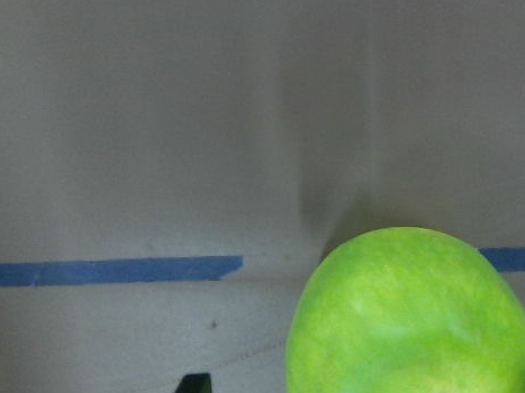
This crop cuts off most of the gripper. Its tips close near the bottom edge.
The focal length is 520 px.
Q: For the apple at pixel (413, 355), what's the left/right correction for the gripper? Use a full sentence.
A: To be in line with the apple at pixel (413, 355), the fingertips should slide 1.1 centimetres right.
